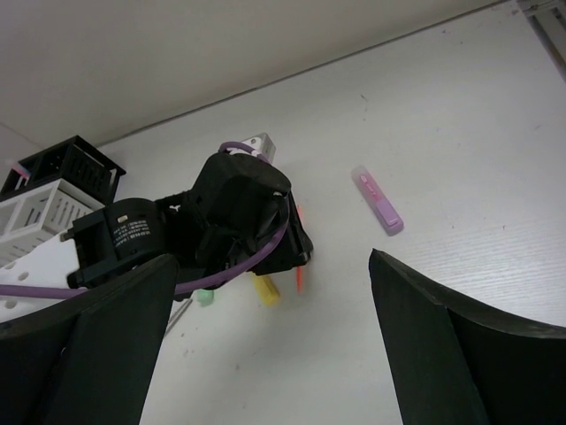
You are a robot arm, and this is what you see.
| pixel (226,142) behind pixel (27,320) (depth) | 30.9 centimetres. |
| distance between pixel (386,81) and pixel (135,305) | 58.6 centimetres. |
| line length pixel (13,62) to pixel (226,142) | 64.1 centimetres. |
| straight-line distance pixel (405,243) to pixel (497,201) | 11.9 centimetres. |
| pixel (386,81)/pixel (135,305) farther from lens | Pixel (386,81). |
